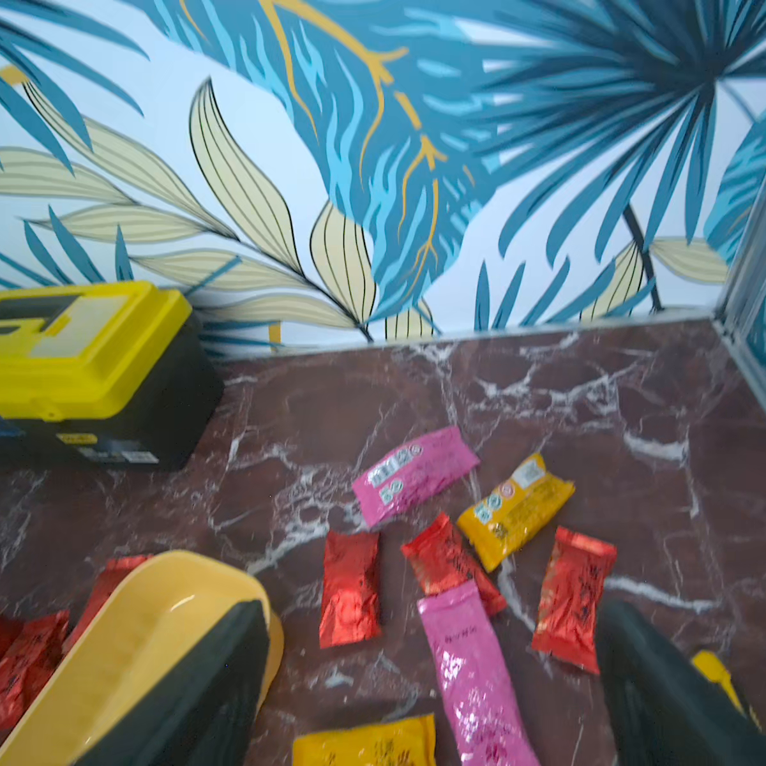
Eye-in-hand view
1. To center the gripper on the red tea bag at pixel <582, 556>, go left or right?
Right
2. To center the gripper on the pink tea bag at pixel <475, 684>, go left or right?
Right
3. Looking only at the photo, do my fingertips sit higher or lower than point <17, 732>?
Higher
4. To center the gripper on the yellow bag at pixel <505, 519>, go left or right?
Right
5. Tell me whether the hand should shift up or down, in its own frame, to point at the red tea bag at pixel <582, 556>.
Down
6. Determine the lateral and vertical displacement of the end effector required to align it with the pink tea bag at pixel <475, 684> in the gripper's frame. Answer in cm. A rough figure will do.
3 centimeters to the right, then 23 centimeters down
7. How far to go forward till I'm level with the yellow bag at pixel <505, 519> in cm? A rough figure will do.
21 centimeters
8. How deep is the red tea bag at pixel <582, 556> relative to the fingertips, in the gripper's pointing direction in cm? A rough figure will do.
18 centimeters
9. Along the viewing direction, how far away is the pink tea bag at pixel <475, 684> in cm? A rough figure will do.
30 centimeters
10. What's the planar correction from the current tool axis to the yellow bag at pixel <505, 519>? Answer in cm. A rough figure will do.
6 centimeters to the right, then 17 centimeters down
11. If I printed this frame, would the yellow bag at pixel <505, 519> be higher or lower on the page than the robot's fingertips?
Higher
